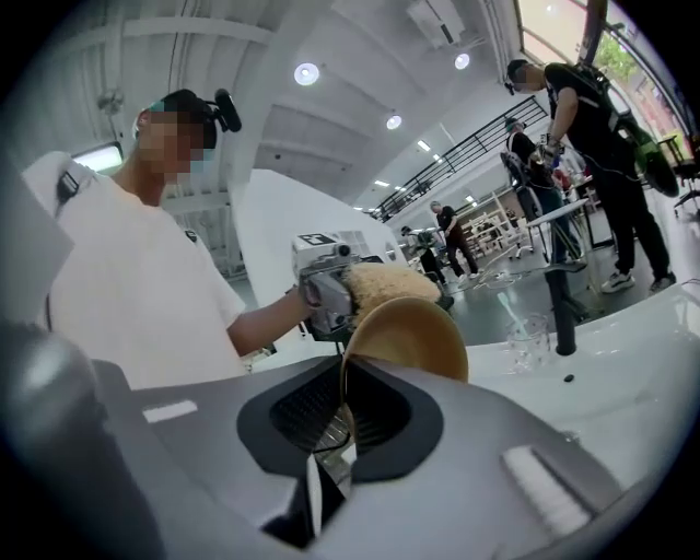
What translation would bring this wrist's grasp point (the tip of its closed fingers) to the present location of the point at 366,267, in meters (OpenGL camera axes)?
(0.025, 0.059, -0.038)

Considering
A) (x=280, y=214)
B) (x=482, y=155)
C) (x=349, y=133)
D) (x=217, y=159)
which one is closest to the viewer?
(x=217, y=159)

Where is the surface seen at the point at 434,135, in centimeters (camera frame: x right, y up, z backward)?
(353.0, 557.8, -496.5)

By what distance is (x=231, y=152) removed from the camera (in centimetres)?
126.3

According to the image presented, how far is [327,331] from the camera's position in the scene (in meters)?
0.248

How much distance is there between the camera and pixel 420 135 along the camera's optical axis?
479.3 cm

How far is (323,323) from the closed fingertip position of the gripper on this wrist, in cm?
15.4

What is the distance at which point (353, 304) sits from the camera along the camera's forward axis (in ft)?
0.480

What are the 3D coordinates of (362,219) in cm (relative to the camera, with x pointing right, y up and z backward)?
(41.1, 141.0, -408.3)

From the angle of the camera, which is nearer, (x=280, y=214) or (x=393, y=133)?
(x=280, y=214)

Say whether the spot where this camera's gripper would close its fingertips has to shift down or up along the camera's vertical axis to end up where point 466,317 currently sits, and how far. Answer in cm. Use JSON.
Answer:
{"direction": "down", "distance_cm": 41.0}

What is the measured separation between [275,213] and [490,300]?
10.977ft

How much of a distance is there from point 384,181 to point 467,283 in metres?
6.398

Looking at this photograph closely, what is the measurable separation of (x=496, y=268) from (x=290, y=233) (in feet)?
12.544

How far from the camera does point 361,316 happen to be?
5.42 inches

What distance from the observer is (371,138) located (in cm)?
532.9

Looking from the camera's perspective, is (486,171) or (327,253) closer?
(327,253)

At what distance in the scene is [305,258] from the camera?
9.16 inches

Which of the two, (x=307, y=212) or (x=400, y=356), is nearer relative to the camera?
(x=400, y=356)

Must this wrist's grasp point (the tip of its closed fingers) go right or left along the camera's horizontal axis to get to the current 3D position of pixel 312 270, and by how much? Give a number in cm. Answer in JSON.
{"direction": "left", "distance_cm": 4.0}

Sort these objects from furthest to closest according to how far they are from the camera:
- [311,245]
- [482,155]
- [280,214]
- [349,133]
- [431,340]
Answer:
[349,133] → [482,155] → [280,214] → [311,245] → [431,340]

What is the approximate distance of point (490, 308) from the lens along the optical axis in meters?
1.372

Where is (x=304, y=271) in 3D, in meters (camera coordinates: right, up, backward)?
(-0.058, 0.004, -0.225)

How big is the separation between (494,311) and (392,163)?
7154mm

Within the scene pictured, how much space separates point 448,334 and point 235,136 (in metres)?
2.002

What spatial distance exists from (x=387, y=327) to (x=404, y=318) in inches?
0.62

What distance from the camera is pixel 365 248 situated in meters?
3.552
